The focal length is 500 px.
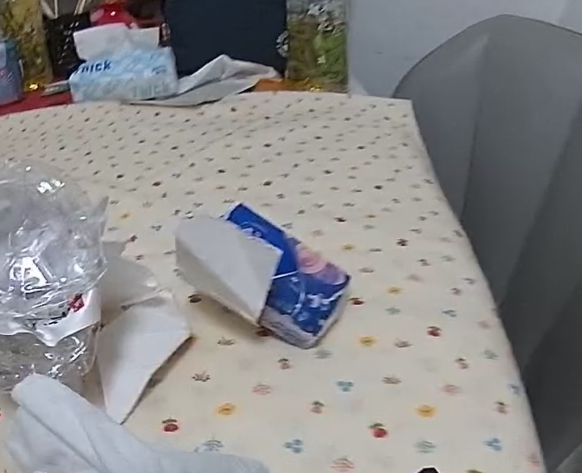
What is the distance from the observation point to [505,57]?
2.021 feet

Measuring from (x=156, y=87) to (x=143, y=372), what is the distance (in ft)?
1.606

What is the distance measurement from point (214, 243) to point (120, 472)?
4.39 inches

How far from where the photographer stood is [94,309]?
181 millimetres

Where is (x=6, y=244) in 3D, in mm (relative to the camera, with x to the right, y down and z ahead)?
(-110, -1, 171)

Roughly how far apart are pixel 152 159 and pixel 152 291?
0.730 ft

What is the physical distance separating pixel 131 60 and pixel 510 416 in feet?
1.964

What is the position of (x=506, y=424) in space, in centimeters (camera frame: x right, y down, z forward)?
(10.2, 8.1, 20.2)

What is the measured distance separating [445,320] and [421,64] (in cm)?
51.5

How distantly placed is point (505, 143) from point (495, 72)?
0.336 ft

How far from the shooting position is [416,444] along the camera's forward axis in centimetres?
19.2

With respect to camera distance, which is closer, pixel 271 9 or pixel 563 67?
pixel 563 67

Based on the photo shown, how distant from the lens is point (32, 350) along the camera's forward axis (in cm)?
17.0

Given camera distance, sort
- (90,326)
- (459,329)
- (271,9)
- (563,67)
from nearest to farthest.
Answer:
(90,326) → (459,329) → (563,67) → (271,9)

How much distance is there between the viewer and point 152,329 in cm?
22.7

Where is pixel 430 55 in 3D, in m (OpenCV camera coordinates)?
(0.204, -0.269, 0.670)

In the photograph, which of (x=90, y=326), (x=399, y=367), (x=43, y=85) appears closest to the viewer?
(x=90, y=326)

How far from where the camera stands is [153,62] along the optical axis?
608 millimetres

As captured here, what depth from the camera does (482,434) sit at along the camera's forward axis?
0.643ft

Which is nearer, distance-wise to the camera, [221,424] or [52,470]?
[52,470]

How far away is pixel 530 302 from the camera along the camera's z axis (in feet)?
1.950

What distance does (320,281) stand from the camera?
0.250m

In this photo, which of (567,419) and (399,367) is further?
(567,419)
